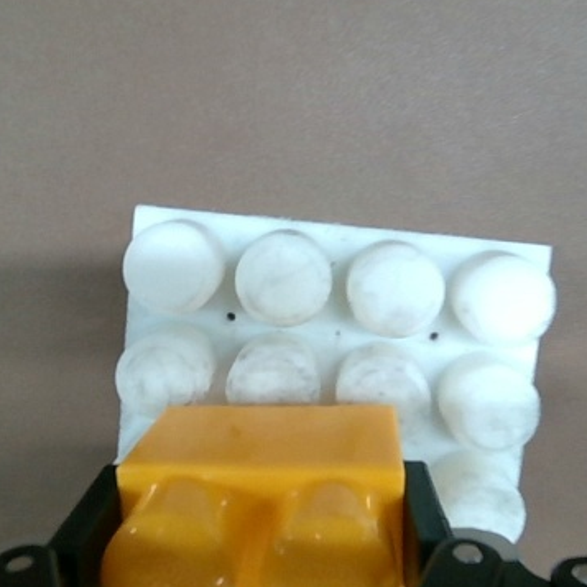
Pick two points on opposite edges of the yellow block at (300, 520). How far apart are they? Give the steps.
Real size: about 5.6 cm
Endpoints: (125, 520), (400, 520)
Size in the image = 400 - 125 = 275 px
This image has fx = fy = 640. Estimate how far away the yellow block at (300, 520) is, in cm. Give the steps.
Distance = focal length * real size / size in the image = 640 * 5.6 / 275 = 13.0 cm
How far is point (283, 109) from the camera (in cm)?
19.4
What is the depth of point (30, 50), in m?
0.192
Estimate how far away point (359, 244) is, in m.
0.195
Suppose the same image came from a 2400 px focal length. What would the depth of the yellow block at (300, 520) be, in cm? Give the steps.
Distance = focal length * real size / size in the image = 2400 * 5.6 / 275 = 48.9 cm
